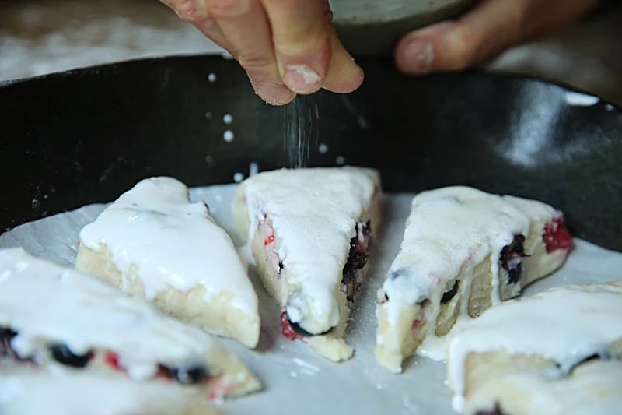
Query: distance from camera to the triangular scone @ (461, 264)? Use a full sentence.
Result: The camera sees the triangular scone @ (461, 264) at a depth of 45.3 centimetres.
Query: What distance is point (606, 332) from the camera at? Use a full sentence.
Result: Point (606, 332) is at a depth of 41.4 centimetres.
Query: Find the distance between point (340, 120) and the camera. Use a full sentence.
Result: The camera is separated from point (340, 120) by 54.6 centimetres.
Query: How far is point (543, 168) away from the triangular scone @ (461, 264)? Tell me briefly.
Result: Straight-line distance, point (543, 168) to the triangular scone @ (461, 264): 9.7 centimetres.
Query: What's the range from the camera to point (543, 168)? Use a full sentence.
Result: In camera coordinates, point (543, 168) has a depth of 52.8 centimetres.
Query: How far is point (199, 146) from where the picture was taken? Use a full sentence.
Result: Relative to the camera, point (199, 146) sits at a depth of 53.7 centimetres.
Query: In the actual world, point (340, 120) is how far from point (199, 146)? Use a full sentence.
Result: distance from point (340, 120) to point (199, 146) is roughly 6.8 centimetres
